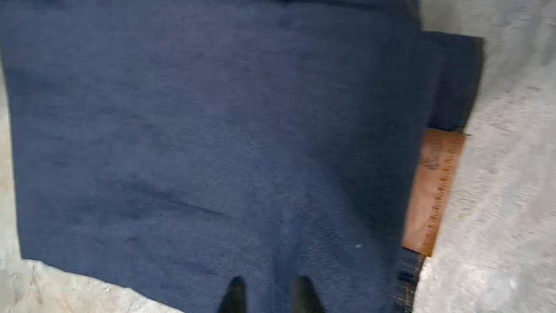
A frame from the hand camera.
To bring the fingertips to the trousers @ (197, 131), the gripper must move 3.9 centimeters to the left, 0.0 centimeters up and 9.8 centimeters forward.
Seen from the wrist camera, the tag @ (433, 189) is offset from the fingertips by 9.1 centimeters to the right.
The tag @ (433, 189) is at a depth of 16.4 centimeters.
